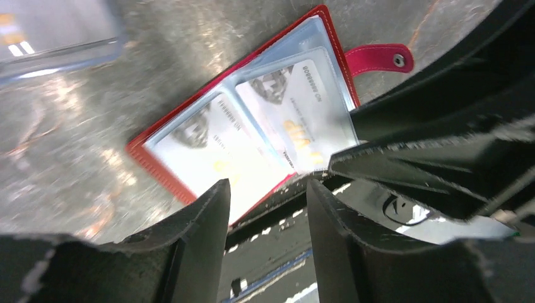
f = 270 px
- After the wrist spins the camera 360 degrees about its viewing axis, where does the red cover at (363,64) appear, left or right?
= right
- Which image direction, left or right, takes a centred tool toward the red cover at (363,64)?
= right
